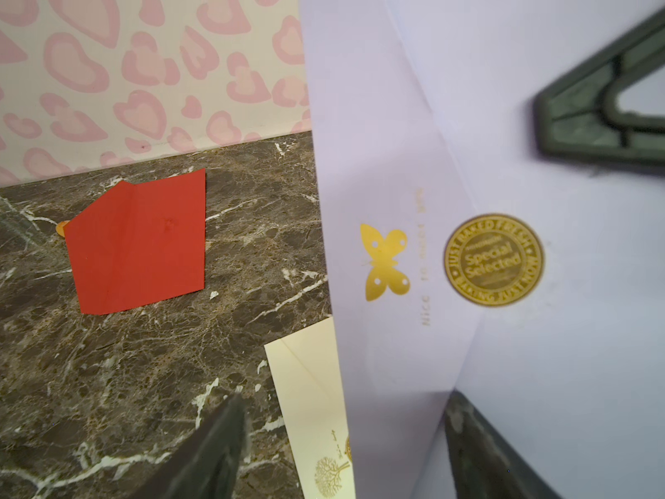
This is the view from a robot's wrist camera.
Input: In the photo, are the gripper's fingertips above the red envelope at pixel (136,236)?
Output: No.
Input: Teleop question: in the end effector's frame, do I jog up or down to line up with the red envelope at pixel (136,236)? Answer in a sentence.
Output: Go down.
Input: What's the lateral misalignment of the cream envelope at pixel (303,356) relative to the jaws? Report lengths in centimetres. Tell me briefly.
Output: 3.9 cm to the left, roughly.
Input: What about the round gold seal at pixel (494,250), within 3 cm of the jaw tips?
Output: no
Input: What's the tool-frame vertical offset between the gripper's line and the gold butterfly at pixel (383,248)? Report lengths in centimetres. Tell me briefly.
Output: 5.0 cm up in the wrist view.
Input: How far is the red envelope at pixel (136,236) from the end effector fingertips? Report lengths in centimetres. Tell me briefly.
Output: About 38.9 cm.
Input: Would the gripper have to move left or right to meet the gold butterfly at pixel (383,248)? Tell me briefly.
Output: My answer: right.
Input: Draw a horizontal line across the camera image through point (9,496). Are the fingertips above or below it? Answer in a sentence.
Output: The fingertips appear above point (9,496) in the camera image.
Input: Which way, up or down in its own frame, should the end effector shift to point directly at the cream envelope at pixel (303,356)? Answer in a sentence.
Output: It's down in the gripper's frame.
